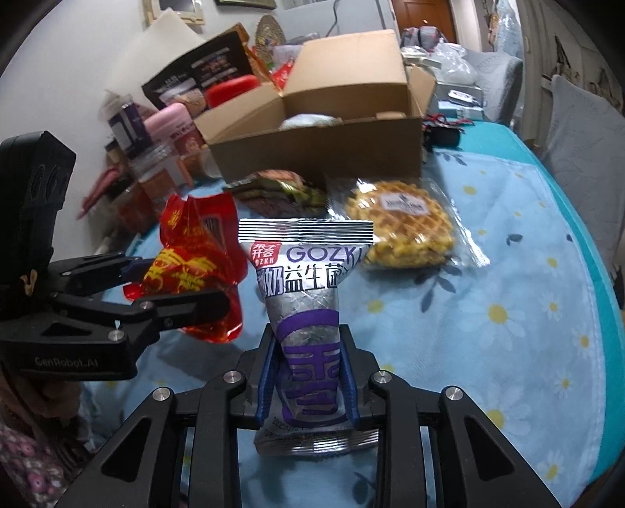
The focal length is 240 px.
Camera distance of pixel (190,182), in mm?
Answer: 355 mm
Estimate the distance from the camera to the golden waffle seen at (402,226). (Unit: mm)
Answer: 160 mm
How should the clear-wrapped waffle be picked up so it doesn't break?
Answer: Gently, with a light grip
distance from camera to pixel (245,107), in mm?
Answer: 298 mm
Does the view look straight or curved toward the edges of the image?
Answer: It looks curved toward the edges, as with a wide-angle lens.
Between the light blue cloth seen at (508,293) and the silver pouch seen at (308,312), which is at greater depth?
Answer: the light blue cloth
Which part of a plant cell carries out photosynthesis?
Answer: The chloroplast
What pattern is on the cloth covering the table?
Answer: It has pale daisy-like flowers with yellow centers and some dark leaves.
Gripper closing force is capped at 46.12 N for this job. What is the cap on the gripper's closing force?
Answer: The closing force is capped at 46.12 N.
